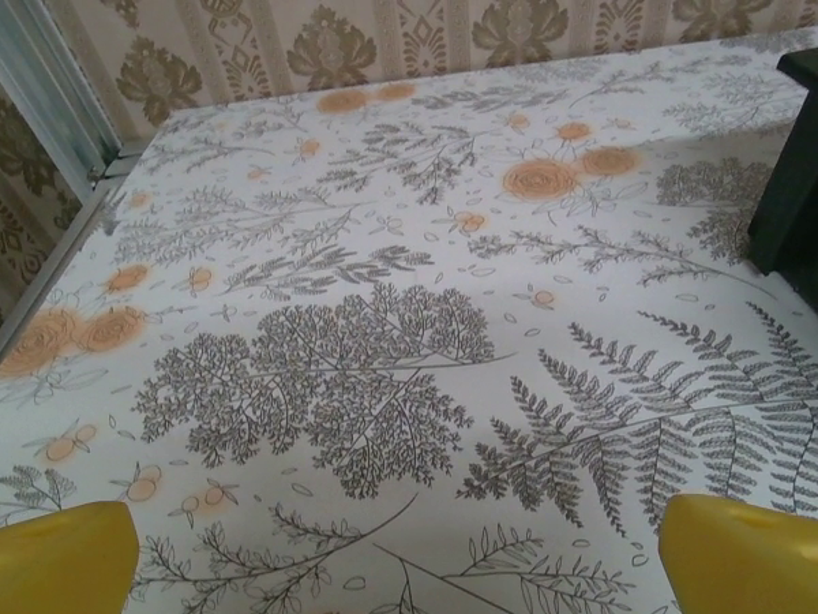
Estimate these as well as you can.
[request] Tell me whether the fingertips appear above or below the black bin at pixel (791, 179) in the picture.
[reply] below
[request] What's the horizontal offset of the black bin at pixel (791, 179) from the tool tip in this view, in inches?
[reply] 6.1 in right
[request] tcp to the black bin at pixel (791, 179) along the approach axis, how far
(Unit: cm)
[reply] 14.0 cm
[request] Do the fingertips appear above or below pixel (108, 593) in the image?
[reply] above
